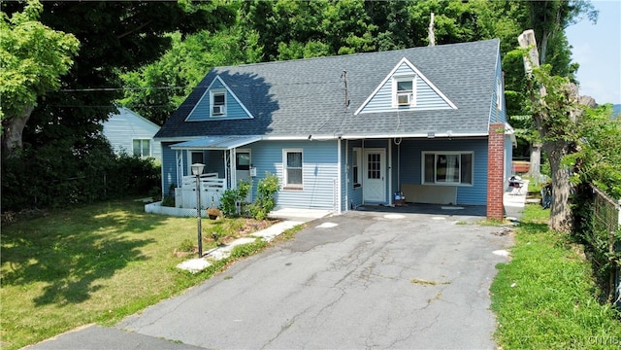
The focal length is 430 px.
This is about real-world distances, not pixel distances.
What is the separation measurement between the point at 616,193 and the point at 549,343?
4.23 meters

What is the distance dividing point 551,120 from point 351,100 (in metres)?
7.84

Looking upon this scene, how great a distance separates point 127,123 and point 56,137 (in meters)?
12.6

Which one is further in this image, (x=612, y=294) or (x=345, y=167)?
(x=345, y=167)

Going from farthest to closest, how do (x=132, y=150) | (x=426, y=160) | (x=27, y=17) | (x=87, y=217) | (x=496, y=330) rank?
(x=132, y=150)
(x=426, y=160)
(x=87, y=217)
(x=27, y=17)
(x=496, y=330)

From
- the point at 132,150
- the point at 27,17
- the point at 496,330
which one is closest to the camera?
the point at 496,330

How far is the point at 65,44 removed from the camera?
9.80m

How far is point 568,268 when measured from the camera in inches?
291

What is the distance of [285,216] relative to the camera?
579 inches

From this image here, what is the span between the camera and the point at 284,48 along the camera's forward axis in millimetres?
33750

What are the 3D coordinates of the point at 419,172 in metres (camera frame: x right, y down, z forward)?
(4.49, -0.10, 17.78)

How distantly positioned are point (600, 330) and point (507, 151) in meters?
19.1

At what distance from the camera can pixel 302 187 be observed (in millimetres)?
16141

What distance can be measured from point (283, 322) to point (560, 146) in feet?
27.5

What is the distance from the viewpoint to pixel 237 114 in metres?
18.4

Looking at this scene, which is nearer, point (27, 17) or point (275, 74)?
point (27, 17)

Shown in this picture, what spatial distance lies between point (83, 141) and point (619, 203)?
2056cm

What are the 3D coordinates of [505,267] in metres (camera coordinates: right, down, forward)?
(3.82, 1.82, 8.47)

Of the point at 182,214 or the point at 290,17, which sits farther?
the point at 290,17

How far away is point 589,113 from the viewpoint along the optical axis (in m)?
10.1

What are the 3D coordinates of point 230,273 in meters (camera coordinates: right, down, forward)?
(-1.67, 2.06, 9.03)

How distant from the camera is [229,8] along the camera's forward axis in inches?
701

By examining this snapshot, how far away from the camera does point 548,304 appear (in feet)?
20.1
